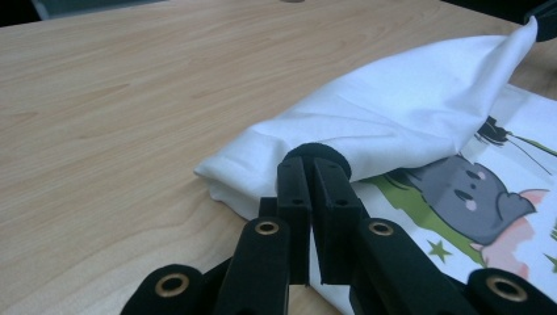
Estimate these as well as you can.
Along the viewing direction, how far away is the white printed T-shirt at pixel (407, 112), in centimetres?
21.0 cm

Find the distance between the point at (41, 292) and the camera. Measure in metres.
0.132 m

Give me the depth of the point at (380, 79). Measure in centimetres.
22.5 cm

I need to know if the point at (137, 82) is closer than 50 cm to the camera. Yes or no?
yes

